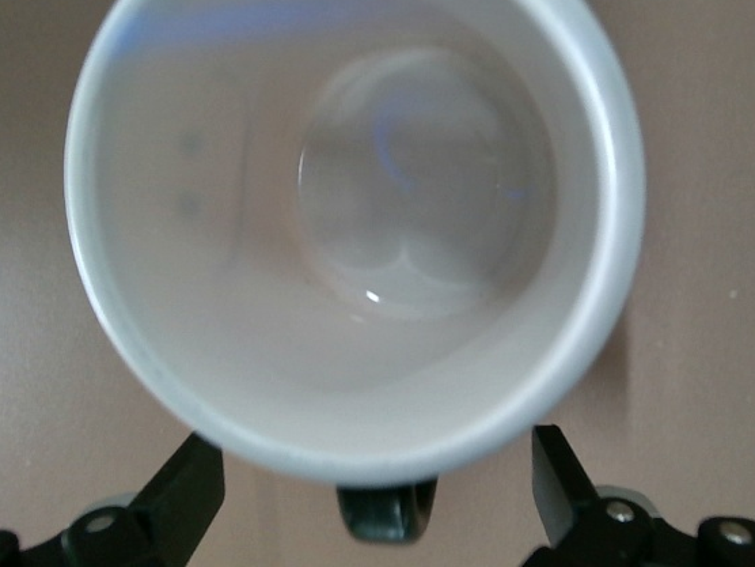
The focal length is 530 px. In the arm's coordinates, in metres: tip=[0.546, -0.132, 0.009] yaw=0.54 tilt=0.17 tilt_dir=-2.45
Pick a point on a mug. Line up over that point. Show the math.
Mug: pixel (357, 176)
Going straight down, the gripper lands at: (387, 414)
Error right in the image ≈ -0.008 m
Error up in the image ≈ 0.080 m
Image right, in the arm's axes = (cos(yaw), sin(yaw)) = (cos(0.54), sin(0.54)) = (0.858, 0.514)
Image up, in the arm's axes = (-sin(yaw), cos(yaw)) = (-0.514, 0.858)
Move = error right × image right + error up × image up = -0.008 × (0.858, 0.514) + 0.080 × (-0.514, 0.858) = (-0.048, 0.065) m
New position = tip + move = (0.546, -0.132) + (-0.048, 0.065) = (0.498, -0.067) m
Length of the move = √((-0.048)² + 0.065²) = 0.081 m
Already lined up (within 0.02 m)? 0.081 ≥ 0.02, so no
